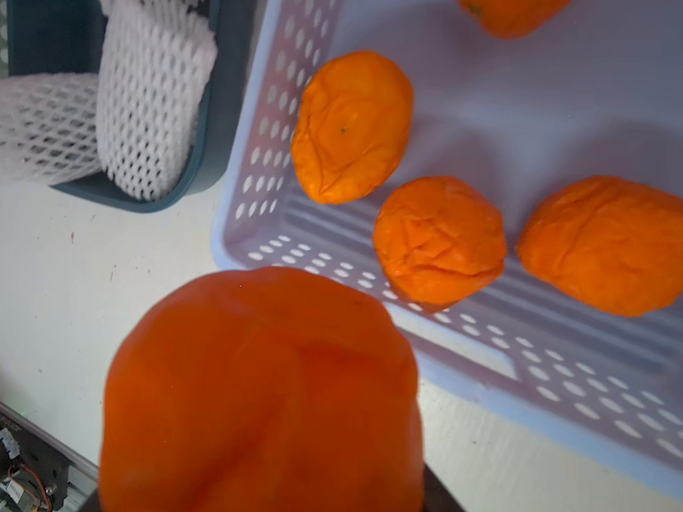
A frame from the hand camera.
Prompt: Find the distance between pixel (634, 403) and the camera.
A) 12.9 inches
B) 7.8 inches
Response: B

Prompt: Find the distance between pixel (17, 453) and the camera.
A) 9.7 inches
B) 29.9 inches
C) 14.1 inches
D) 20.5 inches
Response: C

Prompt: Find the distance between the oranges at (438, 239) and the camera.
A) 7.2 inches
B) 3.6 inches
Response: A

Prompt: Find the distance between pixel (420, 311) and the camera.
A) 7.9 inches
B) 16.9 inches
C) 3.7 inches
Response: A

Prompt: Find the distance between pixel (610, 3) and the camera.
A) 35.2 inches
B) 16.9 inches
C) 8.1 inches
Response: C

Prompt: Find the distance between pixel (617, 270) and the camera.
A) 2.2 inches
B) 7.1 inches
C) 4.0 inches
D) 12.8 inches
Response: B

